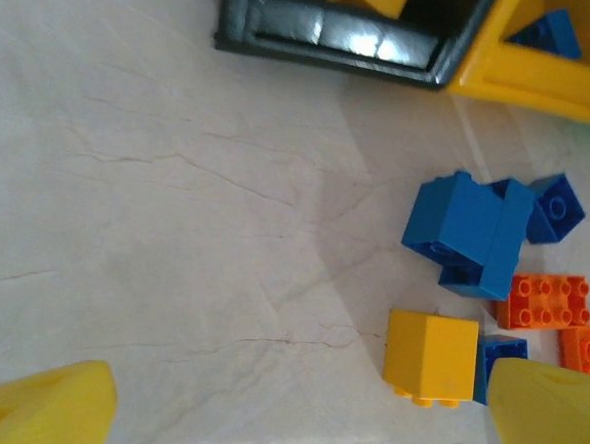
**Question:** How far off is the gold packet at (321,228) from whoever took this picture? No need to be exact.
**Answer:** I can't answer that: there isn't a gold packet in the photo.

**Question:** Along the viewing direction, how far away is point (263,52)? No need to be exact.
**Answer:** 18 cm

**Question:** Give the pixel coordinates of a yellow brick.
**Answer:** (430,356)

**Question:** Work out how far point (326,100) is from the camera's viewpoint. No need to be exact.
**Answer:** 22 cm

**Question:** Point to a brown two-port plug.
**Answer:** I can't find the brown two-port plug in this picture.

